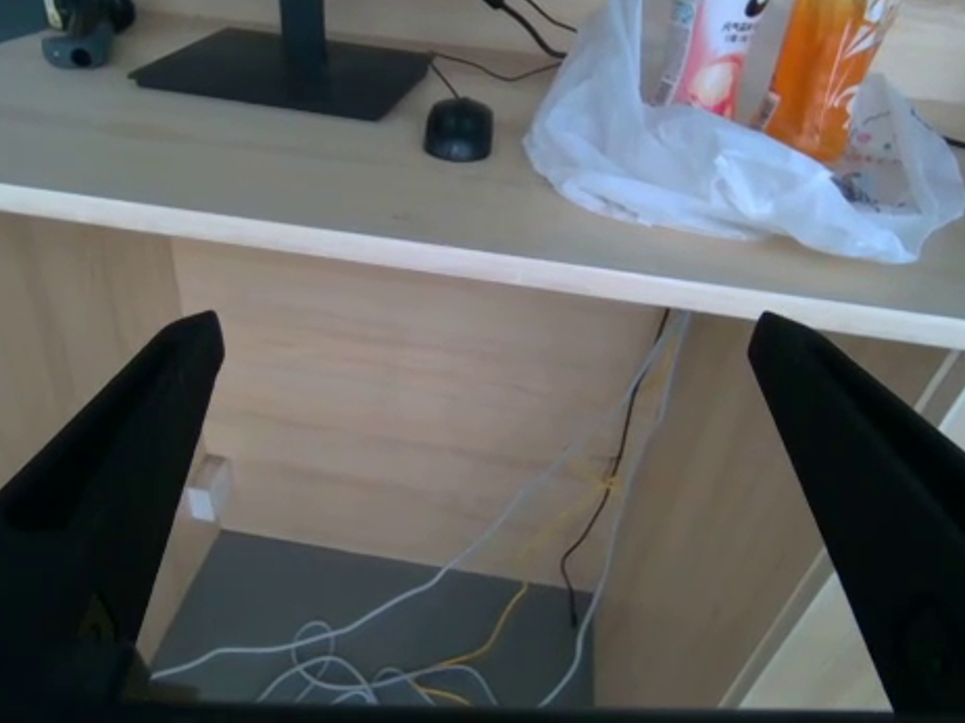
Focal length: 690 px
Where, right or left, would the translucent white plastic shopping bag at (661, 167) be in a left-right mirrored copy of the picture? Left.
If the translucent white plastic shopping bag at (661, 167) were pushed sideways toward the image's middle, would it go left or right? Left.
